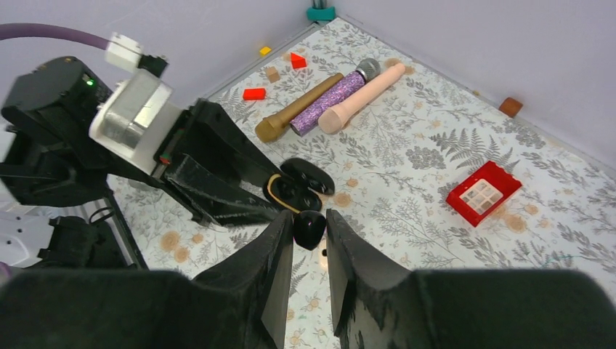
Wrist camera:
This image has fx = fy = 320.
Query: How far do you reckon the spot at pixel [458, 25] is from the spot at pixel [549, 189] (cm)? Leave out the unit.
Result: 33.9
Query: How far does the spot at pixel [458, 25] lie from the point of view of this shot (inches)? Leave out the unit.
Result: 23.4
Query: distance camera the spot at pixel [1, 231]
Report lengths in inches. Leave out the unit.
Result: 16.0
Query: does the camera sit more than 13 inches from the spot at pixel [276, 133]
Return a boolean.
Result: true
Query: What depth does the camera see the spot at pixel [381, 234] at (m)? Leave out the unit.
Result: 0.528
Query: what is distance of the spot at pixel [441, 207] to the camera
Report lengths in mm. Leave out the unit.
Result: 534
